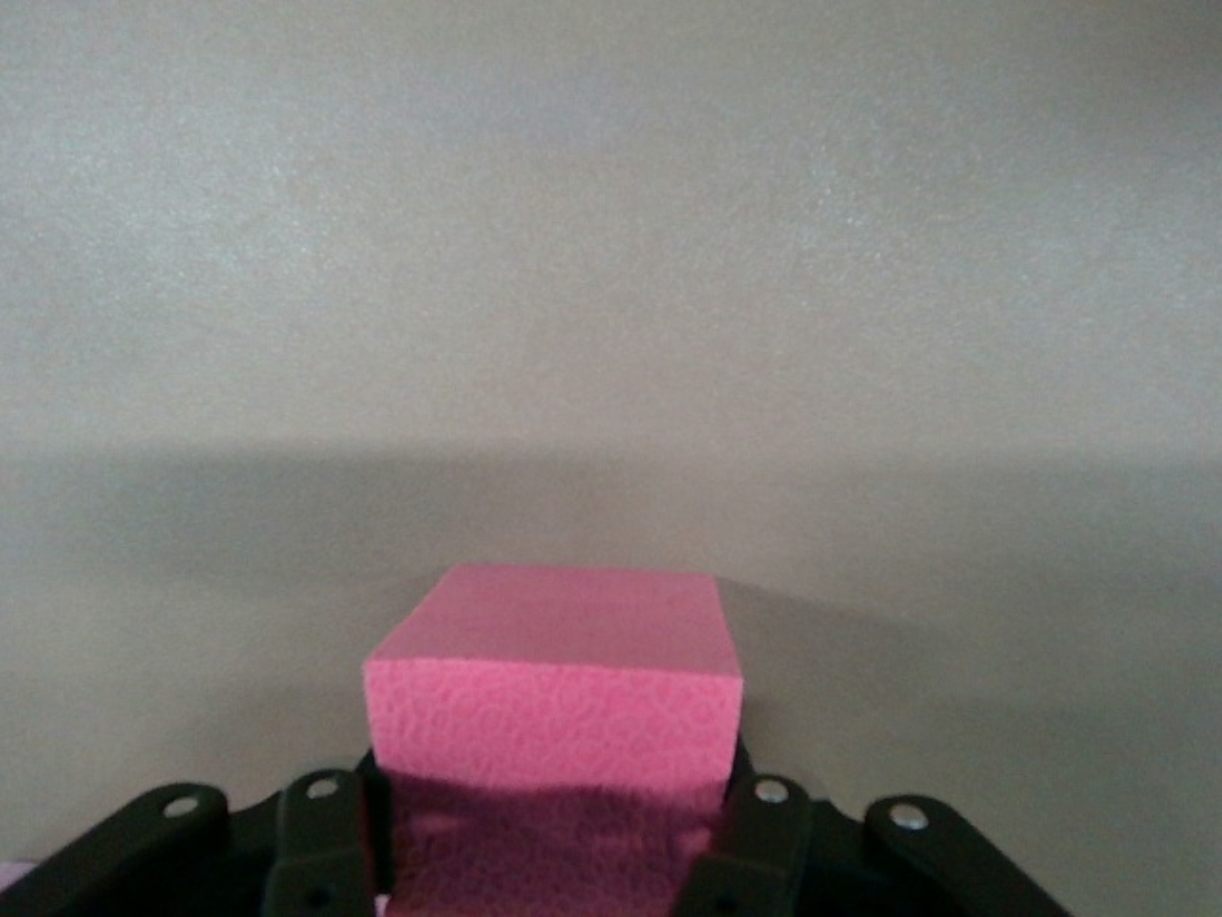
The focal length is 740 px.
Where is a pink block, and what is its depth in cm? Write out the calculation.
Pixel: (554, 707)
Endpoints: (373, 741), (734, 741)
Apparent size = 734 − 373 = 361 px
Actual size ≈ 5.7 cm
Depth = focal length × actual size / apparent size = 740 × 5.7 / 361 = 11.7 cm
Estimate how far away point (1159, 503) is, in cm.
16.1
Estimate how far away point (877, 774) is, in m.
0.173
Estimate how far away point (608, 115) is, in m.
0.155
